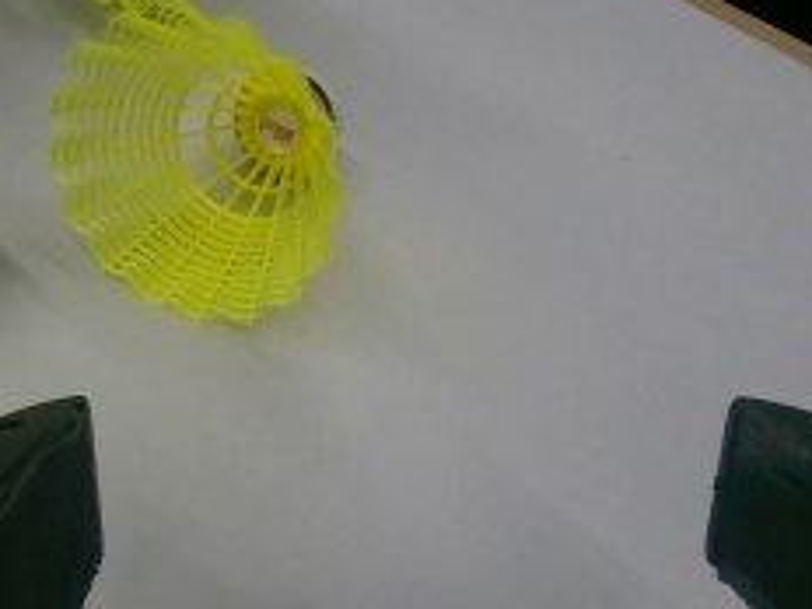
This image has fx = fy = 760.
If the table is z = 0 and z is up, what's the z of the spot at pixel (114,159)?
19 mm
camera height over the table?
124 mm
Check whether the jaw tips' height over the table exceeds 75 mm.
no
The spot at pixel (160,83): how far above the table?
33 mm
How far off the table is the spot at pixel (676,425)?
0 mm
